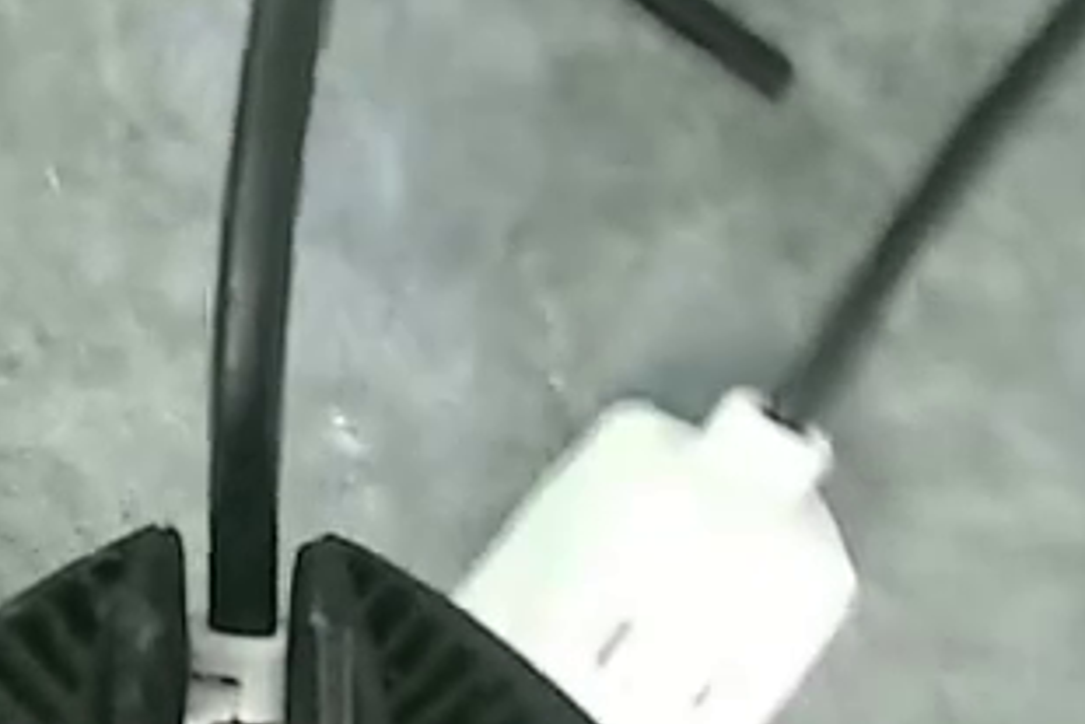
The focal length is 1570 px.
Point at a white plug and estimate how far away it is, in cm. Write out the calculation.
Pixel: (673, 575)
Edge pixels: (569, 455), (808, 671)
Size in pixels = √((808 - 569)² + (671 - 455)²) = 322 px
Actual size ≈ 3.2 cm
Distance from the camera = focal length × actual size / size in pixels = 1570 × 3.2 / 322 = 15.6 cm
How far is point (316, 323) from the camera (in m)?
0.166
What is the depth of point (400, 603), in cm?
12.0
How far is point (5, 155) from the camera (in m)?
0.158
